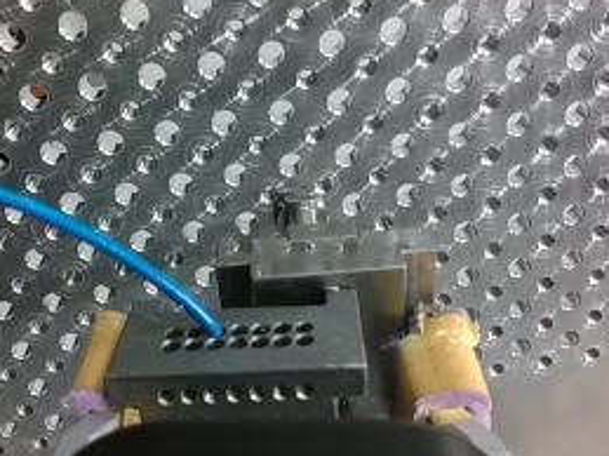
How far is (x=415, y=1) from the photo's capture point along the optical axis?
0.226 metres

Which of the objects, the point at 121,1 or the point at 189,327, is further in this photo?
the point at 121,1

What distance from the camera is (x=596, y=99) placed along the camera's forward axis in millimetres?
248

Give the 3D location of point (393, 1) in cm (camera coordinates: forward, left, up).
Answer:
(22.6, -2.8, 7.1)

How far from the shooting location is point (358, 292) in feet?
0.446

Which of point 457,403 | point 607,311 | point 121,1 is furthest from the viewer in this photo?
point 607,311

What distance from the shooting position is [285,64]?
23.2cm

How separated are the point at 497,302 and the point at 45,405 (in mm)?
191

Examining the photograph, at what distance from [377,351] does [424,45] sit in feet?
0.423

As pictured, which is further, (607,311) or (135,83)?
(607,311)

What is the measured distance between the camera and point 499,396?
0.310 meters

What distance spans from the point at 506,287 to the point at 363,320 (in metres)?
0.161

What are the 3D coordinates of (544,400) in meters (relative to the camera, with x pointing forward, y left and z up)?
(0.314, -0.104, -0.075)

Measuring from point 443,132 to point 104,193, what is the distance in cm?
12.1

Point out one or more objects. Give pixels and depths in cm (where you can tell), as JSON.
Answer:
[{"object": "metal holder", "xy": [306, 257], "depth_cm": 14.0}, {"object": "perforated table", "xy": [534, 111], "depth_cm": 24.8}, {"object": "blue cable", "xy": [8, 200]}, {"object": "black connector", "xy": [236, 358], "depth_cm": 11.9}]

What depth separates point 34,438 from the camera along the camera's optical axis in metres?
0.302

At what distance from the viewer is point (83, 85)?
0.755 ft

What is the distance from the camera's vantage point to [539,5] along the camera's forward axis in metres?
0.230
